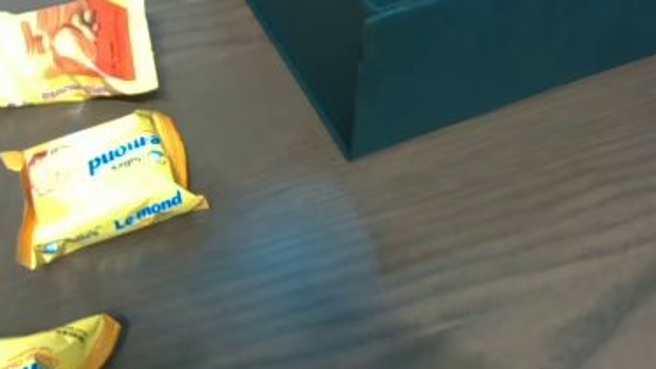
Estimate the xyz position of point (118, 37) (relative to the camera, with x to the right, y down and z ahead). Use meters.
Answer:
(-0.104, -0.073, 0.273)

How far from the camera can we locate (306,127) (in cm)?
27.9

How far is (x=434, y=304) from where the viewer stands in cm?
22.4

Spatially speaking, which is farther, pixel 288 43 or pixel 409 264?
pixel 288 43

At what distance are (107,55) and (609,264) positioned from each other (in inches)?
9.43

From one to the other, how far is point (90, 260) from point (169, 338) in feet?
0.168

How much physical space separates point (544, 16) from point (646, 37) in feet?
0.267

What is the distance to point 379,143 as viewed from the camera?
26.6 cm

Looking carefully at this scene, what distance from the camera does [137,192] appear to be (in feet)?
0.739

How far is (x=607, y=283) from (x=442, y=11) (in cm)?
12.2

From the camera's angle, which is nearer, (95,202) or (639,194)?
(95,202)

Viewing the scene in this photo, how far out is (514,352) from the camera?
21.4cm

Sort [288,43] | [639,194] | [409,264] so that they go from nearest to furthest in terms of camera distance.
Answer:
[409,264] → [639,194] → [288,43]

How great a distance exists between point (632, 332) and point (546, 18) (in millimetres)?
127

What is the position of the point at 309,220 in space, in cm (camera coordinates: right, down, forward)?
(-0.9, 1.6, 24.6)

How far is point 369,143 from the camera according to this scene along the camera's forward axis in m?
0.262

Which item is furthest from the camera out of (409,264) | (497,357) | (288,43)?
(288,43)

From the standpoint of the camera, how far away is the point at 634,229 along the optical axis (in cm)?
24.9

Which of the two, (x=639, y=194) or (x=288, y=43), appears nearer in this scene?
(x=639, y=194)

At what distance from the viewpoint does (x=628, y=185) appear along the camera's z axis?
10.34 inches

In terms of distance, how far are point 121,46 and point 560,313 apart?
0.226 m

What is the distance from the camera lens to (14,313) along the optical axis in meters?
0.212

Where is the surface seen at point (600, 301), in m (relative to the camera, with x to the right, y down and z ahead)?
(0.102, 0.044, 0.228)
